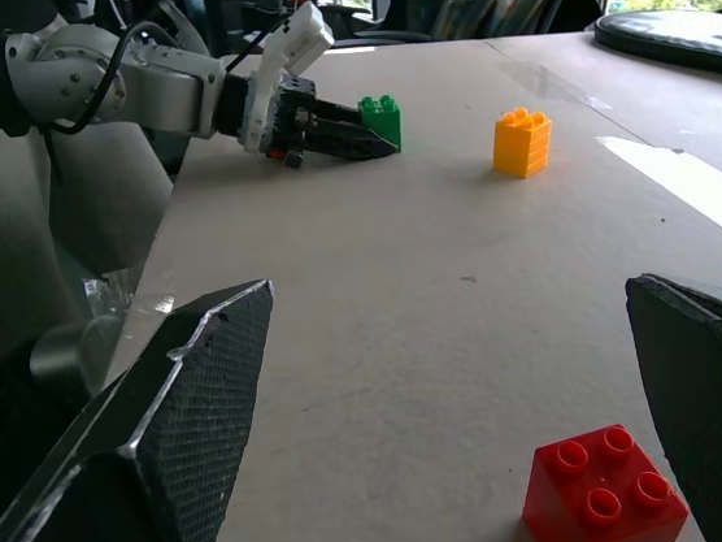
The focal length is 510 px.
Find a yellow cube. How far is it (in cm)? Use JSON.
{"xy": [523, 133], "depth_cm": 36.3}
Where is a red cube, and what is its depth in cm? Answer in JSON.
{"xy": [595, 495], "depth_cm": 13.6}
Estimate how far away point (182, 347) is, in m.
0.069
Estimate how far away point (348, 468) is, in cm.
18.7
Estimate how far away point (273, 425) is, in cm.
20.3
